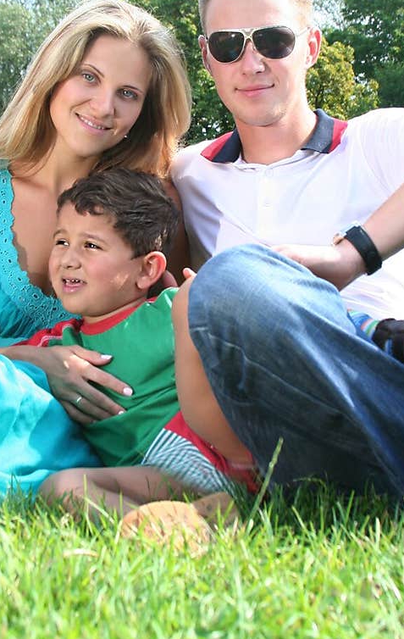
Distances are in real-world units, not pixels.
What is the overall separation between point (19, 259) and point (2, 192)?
0.31 metres

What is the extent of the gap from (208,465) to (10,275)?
1309 mm

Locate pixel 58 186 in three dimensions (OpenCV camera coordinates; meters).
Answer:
(-0.62, -0.57, 4.33)

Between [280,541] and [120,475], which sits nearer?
[280,541]

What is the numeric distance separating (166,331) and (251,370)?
86 cm

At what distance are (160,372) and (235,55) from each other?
138cm

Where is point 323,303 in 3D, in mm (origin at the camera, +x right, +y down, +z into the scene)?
(324, -43, 2743)

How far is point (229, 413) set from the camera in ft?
9.65

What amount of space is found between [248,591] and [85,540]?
0.55 metres

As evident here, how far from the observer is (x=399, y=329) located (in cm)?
288

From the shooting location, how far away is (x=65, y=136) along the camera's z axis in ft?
13.9

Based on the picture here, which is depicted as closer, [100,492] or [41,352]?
[100,492]

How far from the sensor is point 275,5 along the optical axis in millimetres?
4133

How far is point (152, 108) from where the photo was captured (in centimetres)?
453

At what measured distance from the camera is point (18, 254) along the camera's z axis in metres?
4.11

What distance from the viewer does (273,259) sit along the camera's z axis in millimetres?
2745

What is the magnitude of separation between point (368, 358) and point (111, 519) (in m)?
0.79

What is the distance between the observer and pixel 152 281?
3816mm

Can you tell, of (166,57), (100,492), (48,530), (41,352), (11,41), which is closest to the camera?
(48,530)

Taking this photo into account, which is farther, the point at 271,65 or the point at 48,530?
the point at 271,65

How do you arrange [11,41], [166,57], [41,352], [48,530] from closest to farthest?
[48,530] < [41,352] < [166,57] < [11,41]

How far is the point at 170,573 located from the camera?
218 centimetres

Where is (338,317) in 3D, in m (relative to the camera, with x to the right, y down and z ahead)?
(0.36, -0.01, 2.76)
